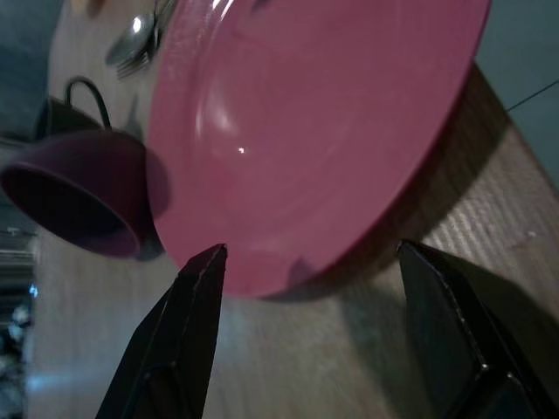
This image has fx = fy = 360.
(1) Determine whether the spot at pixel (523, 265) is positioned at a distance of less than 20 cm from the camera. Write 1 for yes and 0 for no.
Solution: 1
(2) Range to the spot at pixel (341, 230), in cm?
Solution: 11.8 cm
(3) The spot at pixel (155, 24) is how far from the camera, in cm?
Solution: 32.7 cm
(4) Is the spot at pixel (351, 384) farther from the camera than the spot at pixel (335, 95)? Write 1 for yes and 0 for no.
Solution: 0
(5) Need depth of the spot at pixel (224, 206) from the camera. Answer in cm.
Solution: 18.9 cm
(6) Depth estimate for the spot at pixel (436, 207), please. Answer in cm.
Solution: 11.0 cm
